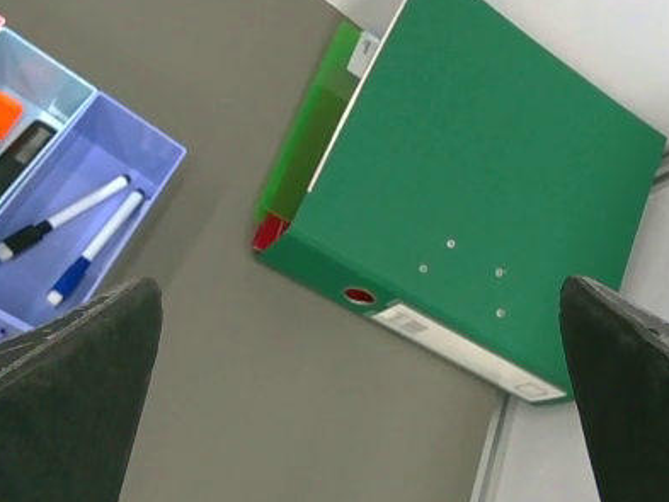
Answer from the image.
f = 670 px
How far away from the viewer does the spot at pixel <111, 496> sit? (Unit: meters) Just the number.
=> 0.126
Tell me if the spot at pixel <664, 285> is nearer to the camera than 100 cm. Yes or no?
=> Yes.
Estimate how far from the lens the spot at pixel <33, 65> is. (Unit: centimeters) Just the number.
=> 47.5
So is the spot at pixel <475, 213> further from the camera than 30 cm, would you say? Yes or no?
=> Yes.
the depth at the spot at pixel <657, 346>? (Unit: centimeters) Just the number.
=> 10.0
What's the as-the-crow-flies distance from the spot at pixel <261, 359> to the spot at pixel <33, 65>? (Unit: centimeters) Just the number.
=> 27.8
